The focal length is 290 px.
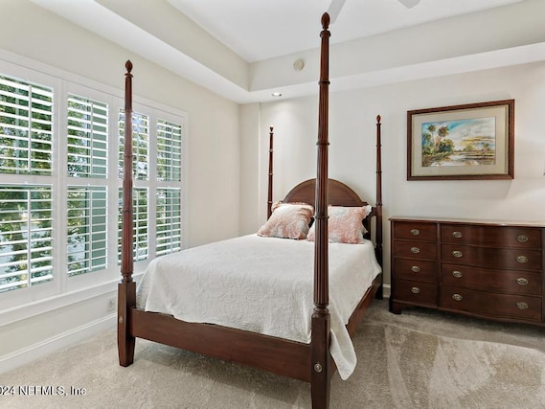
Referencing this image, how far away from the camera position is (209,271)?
6.18 feet

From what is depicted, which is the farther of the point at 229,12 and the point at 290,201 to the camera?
the point at 290,201

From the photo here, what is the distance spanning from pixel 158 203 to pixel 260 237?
44.6 inches

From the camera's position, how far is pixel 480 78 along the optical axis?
9.73 ft

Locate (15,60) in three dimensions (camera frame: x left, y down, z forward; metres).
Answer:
(1.71, -0.96, 2.03)

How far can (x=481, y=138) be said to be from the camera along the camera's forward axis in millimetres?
2957

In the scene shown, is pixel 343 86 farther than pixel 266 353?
Yes

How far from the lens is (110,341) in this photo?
2.41 m

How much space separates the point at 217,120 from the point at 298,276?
9.26ft

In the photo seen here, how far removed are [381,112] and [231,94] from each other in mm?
1941

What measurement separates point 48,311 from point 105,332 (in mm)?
516

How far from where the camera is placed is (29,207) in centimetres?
210

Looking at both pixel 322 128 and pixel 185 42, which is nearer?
pixel 322 128

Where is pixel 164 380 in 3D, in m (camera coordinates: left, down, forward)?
(0.68, 1.11, 1.88)

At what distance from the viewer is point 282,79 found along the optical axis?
356 centimetres

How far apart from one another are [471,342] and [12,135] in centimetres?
371

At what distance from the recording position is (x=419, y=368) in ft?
6.44

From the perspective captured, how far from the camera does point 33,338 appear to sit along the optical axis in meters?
2.15

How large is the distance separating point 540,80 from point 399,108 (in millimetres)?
1288

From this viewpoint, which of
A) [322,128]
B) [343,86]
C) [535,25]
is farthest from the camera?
[343,86]

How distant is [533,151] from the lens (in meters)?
2.77

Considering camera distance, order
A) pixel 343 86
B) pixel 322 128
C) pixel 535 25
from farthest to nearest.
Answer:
1. pixel 343 86
2. pixel 535 25
3. pixel 322 128

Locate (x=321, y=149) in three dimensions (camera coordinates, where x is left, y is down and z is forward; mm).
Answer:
(-248, -275, 1458)
